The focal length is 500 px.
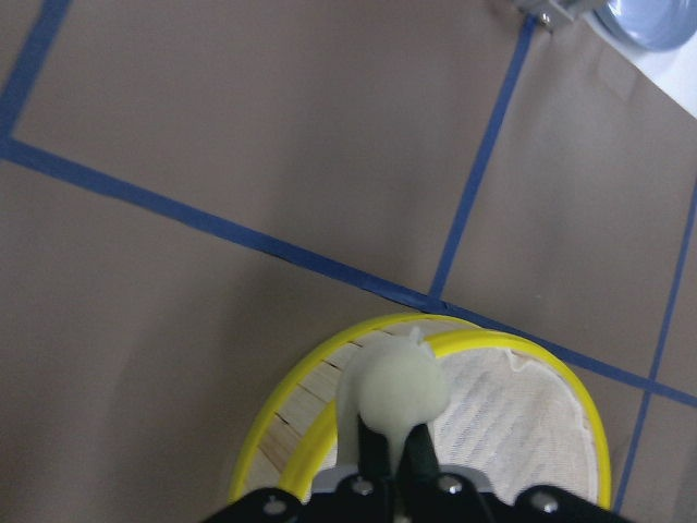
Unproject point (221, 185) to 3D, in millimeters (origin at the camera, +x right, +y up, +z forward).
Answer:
(-67, 38, 258)

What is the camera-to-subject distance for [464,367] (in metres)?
0.268

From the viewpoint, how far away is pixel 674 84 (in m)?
0.465

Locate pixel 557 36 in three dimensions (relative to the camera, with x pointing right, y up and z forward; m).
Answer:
(0.145, 0.160, 0.359)

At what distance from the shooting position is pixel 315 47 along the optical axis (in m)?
0.277

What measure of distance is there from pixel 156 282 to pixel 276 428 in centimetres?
9.4

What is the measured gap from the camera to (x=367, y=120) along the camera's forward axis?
294 mm

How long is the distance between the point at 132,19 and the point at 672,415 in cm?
50.2

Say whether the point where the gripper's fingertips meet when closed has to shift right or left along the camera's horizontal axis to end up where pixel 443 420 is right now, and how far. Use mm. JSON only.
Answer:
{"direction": "right", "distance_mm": 39}

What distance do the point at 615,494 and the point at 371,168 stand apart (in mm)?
338

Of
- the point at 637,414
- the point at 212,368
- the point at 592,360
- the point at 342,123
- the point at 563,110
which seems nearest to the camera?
the point at 212,368

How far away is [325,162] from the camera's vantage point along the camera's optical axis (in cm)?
28.3

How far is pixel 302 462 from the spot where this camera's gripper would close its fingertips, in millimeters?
76

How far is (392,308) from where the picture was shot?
30.7 cm

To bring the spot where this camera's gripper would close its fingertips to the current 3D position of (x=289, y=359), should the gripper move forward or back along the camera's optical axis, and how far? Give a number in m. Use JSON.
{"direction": "forward", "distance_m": 0.118}

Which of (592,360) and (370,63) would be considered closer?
(370,63)

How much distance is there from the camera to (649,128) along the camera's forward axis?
409 mm

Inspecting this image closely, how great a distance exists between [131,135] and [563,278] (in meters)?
0.302

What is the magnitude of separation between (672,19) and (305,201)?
0.434 metres

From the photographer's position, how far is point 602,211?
389 millimetres

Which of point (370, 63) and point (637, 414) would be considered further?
point (637, 414)

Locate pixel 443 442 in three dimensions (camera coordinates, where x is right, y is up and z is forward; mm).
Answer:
(52, -104, 288)

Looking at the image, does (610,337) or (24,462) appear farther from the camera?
(610,337)

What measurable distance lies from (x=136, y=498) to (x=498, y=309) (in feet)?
0.796

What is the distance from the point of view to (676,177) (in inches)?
16.89

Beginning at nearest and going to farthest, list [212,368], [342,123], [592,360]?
[212,368]
[342,123]
[592,360]

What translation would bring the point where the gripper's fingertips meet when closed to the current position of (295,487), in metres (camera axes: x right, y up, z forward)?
(-0.037, -0.039, 0.056)
